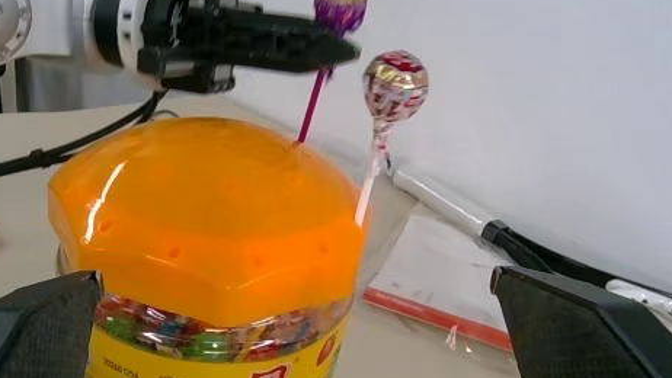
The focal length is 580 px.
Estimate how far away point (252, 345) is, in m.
0.228
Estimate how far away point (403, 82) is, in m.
0.212
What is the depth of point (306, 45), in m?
0.271
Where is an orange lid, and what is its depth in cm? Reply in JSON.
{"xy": [213, 220], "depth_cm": 21.5}
